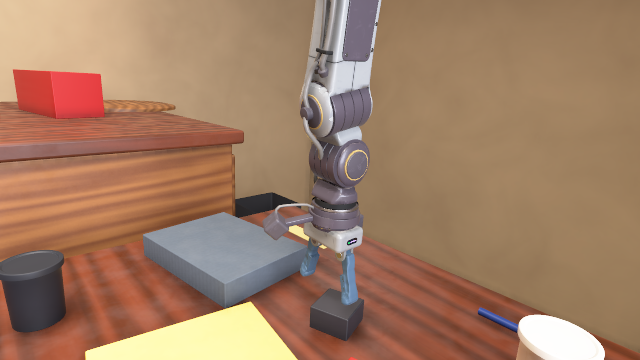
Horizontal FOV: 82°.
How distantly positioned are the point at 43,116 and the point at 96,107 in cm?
15.5

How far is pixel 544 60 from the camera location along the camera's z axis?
1728mm

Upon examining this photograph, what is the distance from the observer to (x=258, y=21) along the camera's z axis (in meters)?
2.466

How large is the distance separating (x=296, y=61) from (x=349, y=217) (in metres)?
2.472

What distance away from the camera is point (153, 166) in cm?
94.9

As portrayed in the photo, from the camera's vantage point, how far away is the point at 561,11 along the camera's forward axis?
165.3cm

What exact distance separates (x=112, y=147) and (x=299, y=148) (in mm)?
2129

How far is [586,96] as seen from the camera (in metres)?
1.628

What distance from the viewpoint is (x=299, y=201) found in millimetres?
3082

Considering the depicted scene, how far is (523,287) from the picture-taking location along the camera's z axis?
1.939 metres

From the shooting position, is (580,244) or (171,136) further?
(580,244)

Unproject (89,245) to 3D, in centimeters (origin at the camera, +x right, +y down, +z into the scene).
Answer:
(-55.6, 15.8, 88.7)

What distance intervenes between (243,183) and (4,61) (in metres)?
1.442

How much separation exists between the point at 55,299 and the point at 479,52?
2.051 meters

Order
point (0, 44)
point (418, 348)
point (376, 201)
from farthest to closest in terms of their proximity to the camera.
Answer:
point (376, 201), point (0, 44), point (418, 348)

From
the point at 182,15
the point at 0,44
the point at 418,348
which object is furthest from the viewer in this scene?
the point at 182,15

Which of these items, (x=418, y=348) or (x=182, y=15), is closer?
(x=418, y=348)

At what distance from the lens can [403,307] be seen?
23.46 inches

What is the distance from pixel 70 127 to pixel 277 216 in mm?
818

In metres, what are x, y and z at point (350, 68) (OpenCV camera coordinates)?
(0.033, -0.122, 0.403)

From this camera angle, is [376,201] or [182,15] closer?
[182,15]

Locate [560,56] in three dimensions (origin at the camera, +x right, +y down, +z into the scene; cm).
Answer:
(109.7, -56.3, 167.9)

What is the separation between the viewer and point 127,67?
1998mm
